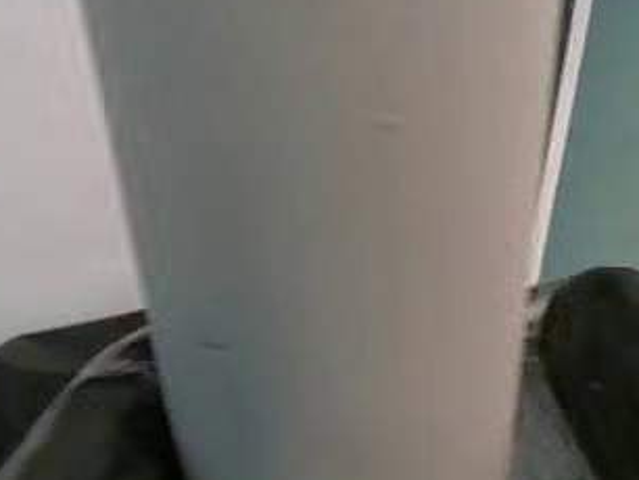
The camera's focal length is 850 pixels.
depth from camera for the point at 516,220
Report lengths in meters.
0.065 m

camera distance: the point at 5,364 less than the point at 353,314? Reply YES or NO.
NO

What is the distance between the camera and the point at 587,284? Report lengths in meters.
0.097 m

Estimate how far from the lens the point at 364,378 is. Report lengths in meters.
0.065 m

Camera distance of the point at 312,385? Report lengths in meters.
0.066 m

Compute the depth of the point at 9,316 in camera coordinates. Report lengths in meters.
0.575 m

